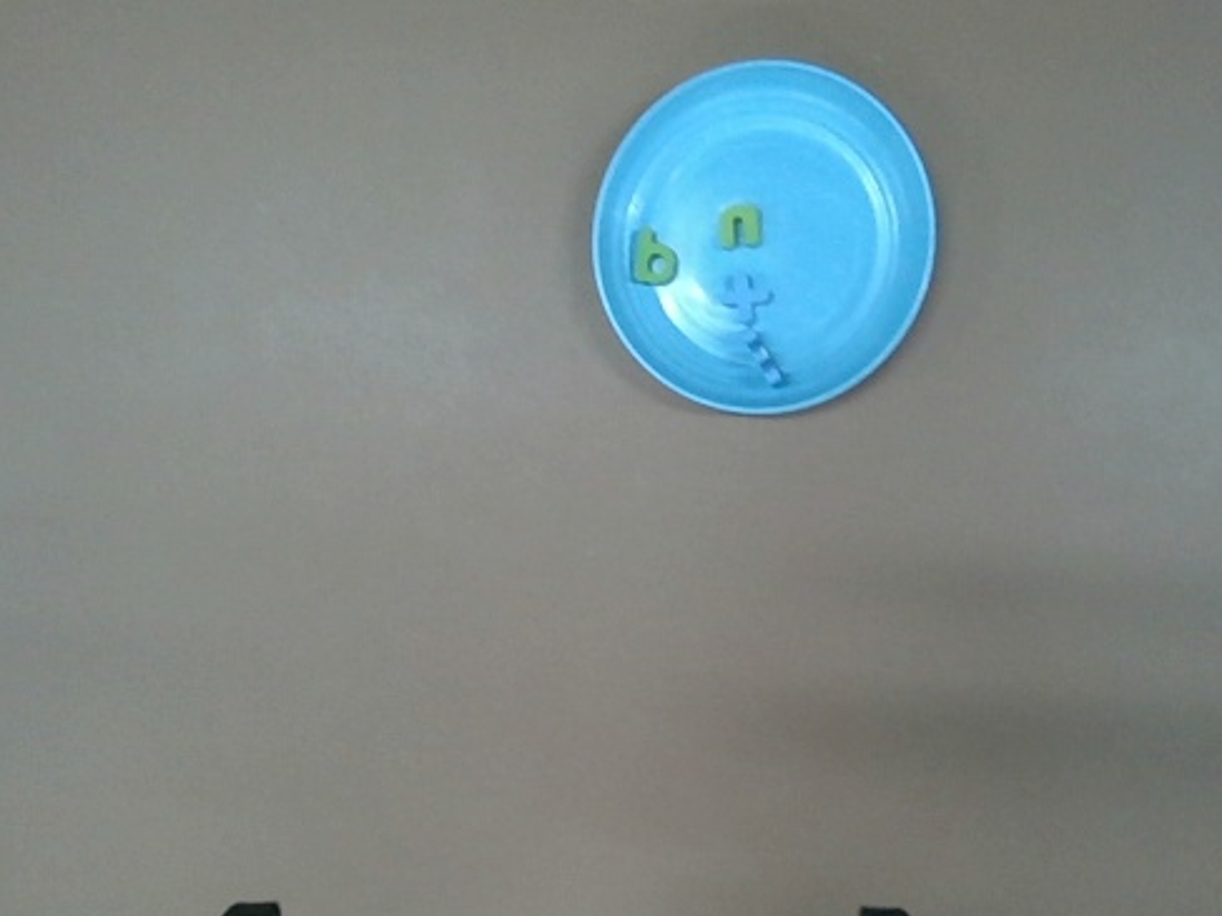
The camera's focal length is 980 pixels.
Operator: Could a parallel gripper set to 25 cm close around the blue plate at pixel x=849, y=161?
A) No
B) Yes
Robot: B) Yes
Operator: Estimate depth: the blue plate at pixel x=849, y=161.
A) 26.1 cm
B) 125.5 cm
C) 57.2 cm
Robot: C) 57.2 cm
